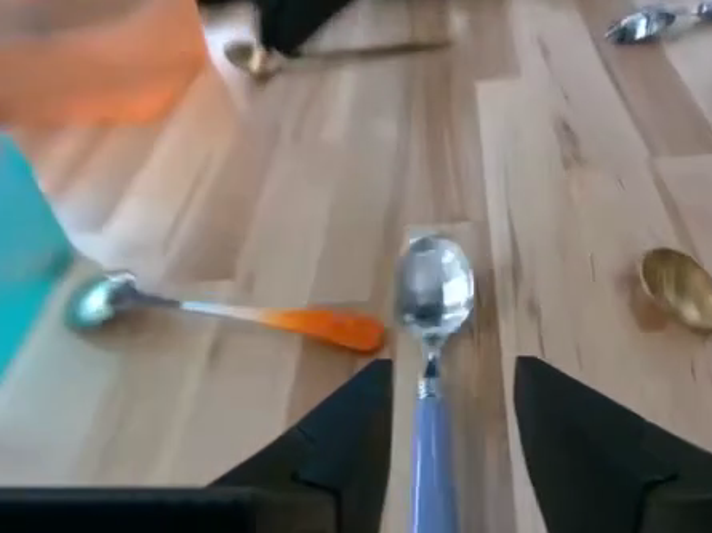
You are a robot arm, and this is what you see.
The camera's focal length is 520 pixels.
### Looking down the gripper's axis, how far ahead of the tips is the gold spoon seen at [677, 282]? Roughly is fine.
About 4 in

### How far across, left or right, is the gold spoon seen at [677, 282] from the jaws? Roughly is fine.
4 in to the right

